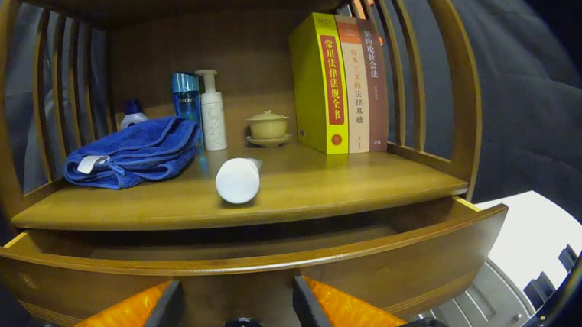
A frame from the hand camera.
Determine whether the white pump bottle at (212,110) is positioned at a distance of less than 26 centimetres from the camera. No.
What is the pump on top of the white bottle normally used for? It is pressed to dispense the bottle's contents.
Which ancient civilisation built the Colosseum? The ancient Romans built the Colosseum.
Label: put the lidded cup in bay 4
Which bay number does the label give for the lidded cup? Bay 4.
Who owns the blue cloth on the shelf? Can't tell from the photo.
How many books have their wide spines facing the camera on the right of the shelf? Three books.
